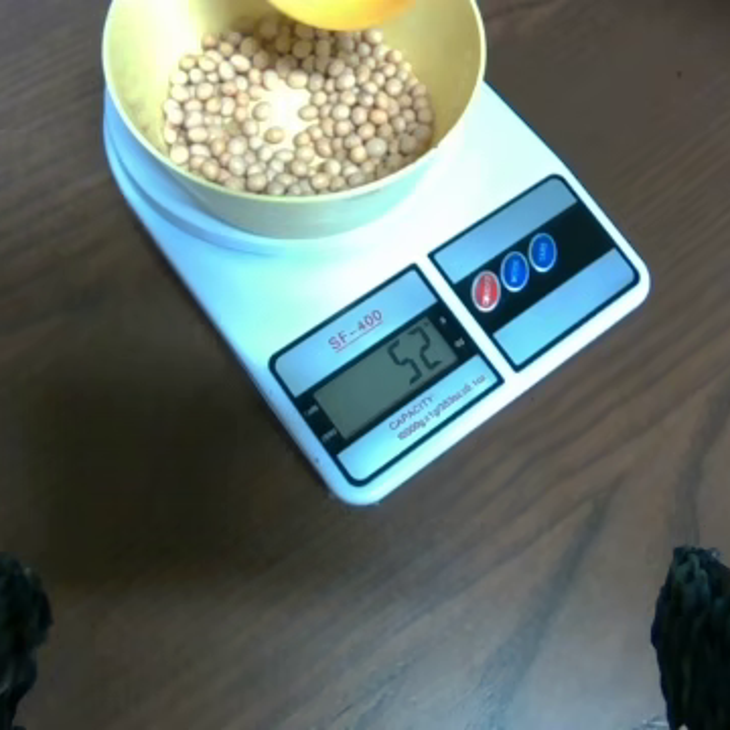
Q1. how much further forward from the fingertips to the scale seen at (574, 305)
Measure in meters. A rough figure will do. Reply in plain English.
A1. Projected onto the approach axis, the distance from the fingertips to the scale seen at (574, 305) comes to 0.17 m.

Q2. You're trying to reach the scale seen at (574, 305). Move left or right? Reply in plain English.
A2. To line up with the scale seen at (574, 305), the gripper must shift right.

